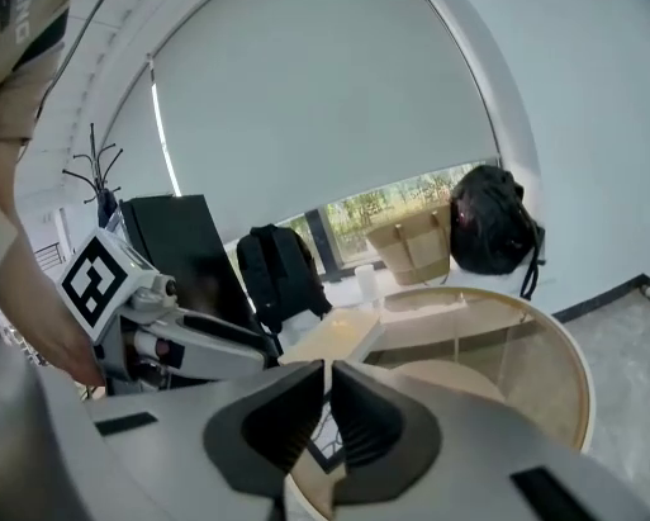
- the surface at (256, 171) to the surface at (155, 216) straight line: 48.8 centimetres
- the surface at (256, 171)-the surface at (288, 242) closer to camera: The surface at (288, 242)
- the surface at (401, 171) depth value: 68.3 centimetres
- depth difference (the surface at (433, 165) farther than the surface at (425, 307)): 12.9 centimetres
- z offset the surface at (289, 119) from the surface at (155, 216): 19.4 centimetres
